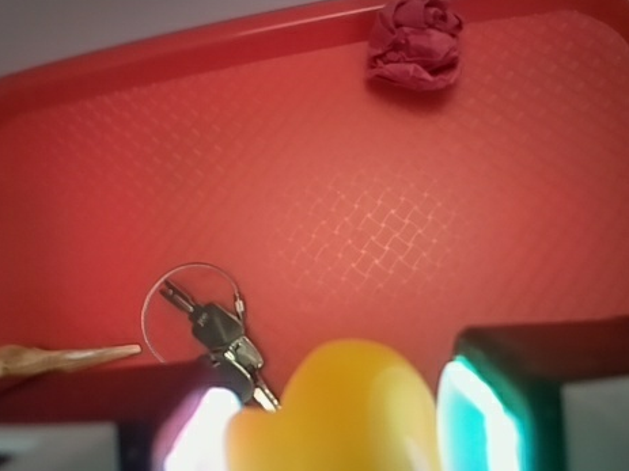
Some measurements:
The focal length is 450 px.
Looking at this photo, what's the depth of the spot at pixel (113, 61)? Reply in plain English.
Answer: The spot at pixel (113, 61) sits about 24.4 centimeters away.
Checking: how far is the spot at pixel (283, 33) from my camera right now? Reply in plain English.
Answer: Estimated at 23.2 centimeters.
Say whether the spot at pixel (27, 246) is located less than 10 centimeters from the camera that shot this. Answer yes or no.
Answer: no
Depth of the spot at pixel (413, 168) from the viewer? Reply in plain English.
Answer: Somewhere near 22.3 centimeters.
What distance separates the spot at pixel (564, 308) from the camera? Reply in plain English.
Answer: Roughly 20.7 centimeters from the viewpoint.
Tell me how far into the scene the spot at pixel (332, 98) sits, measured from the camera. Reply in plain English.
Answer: Maybe 23.3 centimeters.
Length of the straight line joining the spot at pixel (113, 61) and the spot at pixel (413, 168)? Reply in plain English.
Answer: About 17.2 centimeters, straight-line.
